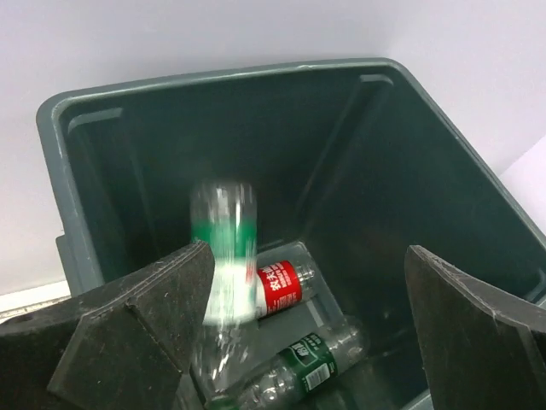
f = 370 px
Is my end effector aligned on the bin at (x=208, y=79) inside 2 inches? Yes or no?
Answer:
No.
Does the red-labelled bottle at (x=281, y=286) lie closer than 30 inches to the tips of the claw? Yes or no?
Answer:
Yes.
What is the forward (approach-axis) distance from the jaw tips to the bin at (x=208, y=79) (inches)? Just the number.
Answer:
7.0
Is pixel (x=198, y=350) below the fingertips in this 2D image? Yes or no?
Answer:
Yes.
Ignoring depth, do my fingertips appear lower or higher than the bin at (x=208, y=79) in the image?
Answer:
Lower.
